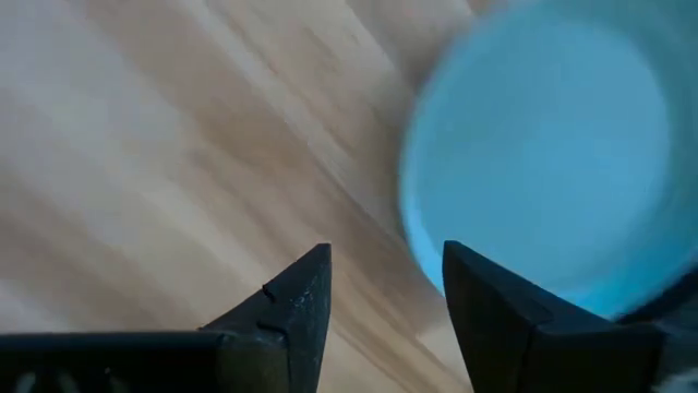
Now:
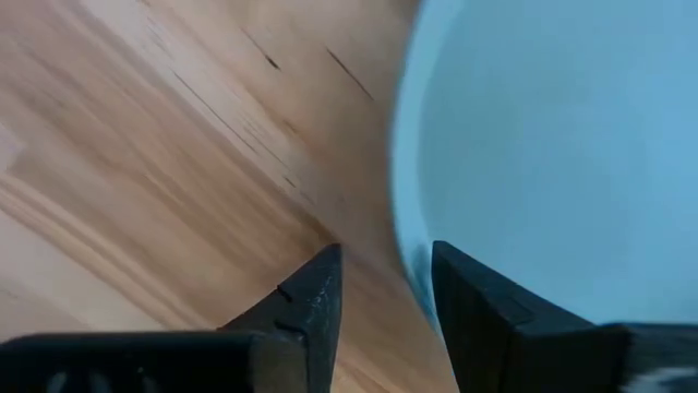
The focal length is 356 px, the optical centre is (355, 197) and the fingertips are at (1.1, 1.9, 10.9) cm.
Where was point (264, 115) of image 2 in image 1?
[328, 134]
